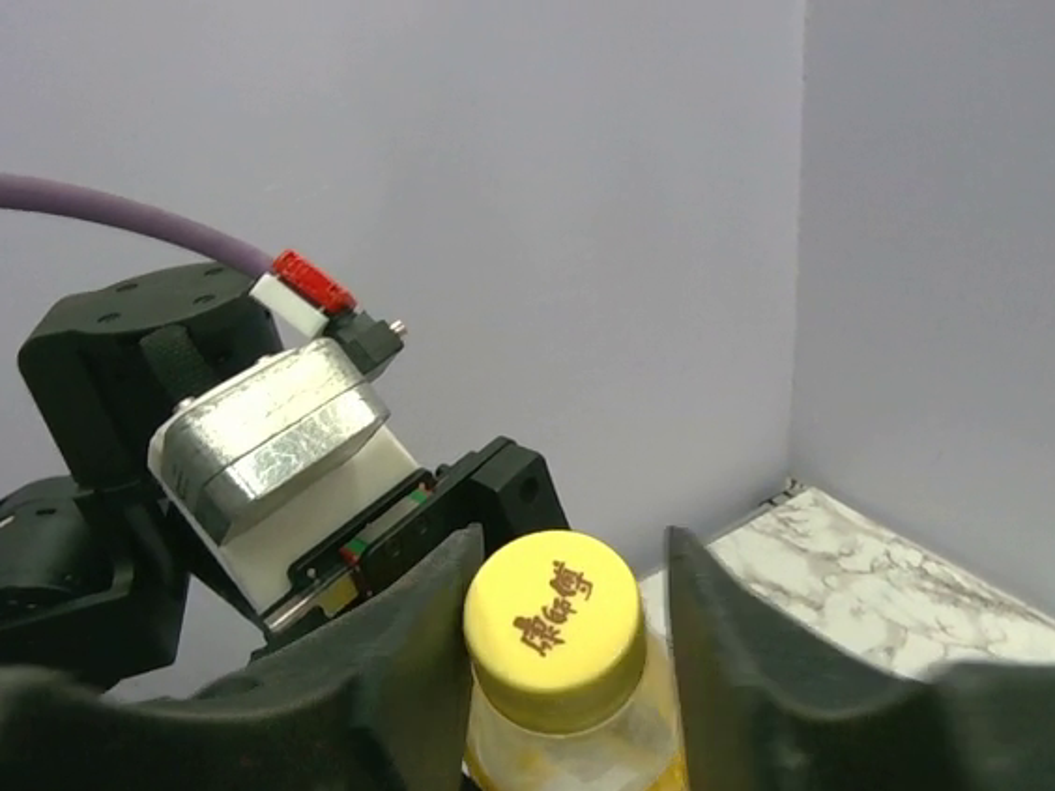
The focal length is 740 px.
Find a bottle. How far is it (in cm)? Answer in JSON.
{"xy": [575, 732], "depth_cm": 11.9}
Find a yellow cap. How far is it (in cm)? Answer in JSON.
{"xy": [554, 619], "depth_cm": 11.6}
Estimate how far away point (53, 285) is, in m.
0.474
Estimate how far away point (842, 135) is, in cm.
77.1
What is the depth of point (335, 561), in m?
0.194
